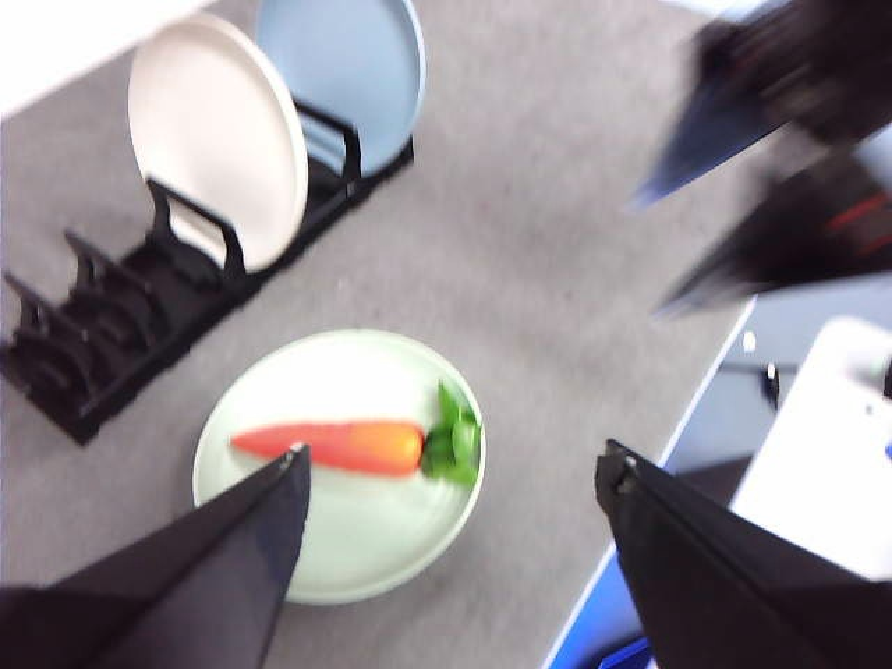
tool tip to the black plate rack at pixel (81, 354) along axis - 33.1 centimetres
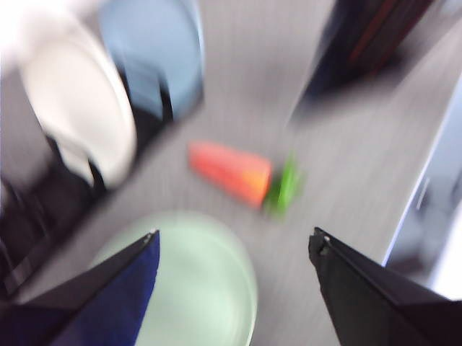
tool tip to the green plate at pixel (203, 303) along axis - 18.1 centimetres
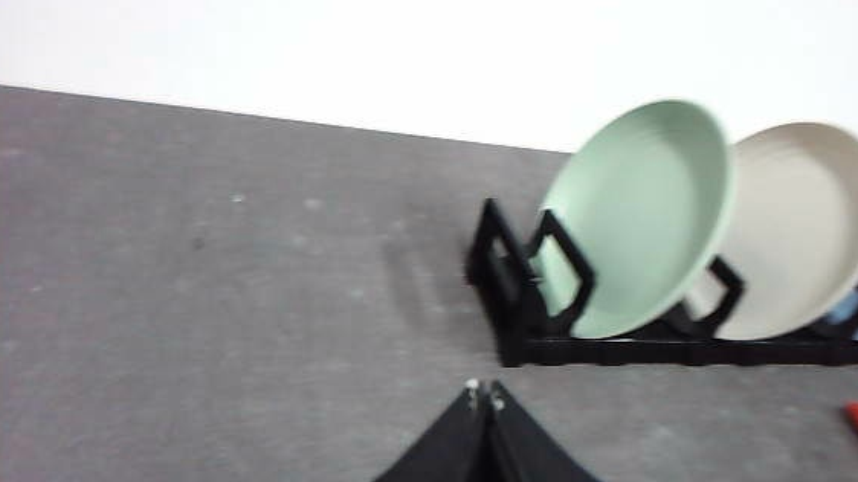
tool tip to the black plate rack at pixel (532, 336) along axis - 33.8 centimetres
